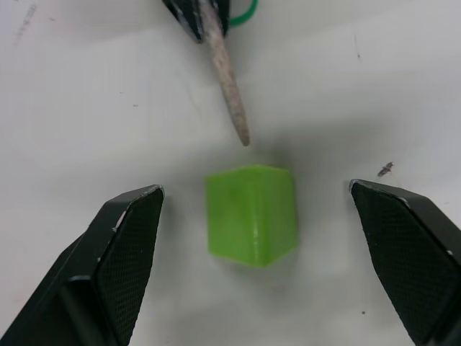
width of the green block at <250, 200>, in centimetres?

3.1

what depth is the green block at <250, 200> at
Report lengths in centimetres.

8.1

